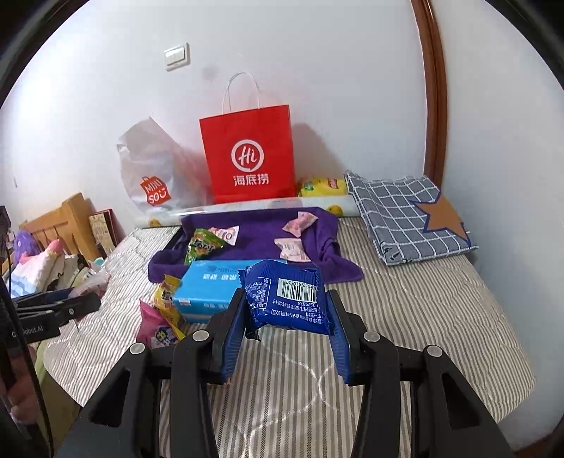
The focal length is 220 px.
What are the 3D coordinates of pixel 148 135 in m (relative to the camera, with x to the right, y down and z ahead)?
(-0.350, -0.267, 0.423)

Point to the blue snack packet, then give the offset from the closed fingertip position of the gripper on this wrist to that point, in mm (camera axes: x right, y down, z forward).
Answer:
[287, 299], offset (0, -8, -30)

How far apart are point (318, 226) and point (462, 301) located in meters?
0.321

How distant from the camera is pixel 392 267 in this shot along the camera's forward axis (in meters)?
0.358

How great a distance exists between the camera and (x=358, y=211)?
0.509 metres

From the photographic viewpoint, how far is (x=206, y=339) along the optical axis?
71mm

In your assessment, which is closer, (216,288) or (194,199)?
(216,288)

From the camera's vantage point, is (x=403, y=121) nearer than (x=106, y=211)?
Yes

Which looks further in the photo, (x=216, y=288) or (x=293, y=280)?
(x=216, y=288)

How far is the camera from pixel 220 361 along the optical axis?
0.206 ft

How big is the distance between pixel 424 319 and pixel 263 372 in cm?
23.5

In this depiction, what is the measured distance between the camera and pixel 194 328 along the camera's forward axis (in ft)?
0.909

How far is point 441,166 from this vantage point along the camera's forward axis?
1.781 feet

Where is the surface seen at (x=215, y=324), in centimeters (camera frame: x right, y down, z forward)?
(-2.9, 3.5, 8.2)

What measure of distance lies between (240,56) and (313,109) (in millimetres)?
276

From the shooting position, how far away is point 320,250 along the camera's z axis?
370 millimetres

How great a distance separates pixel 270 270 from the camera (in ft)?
0.368

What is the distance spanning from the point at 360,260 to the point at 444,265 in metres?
0.181
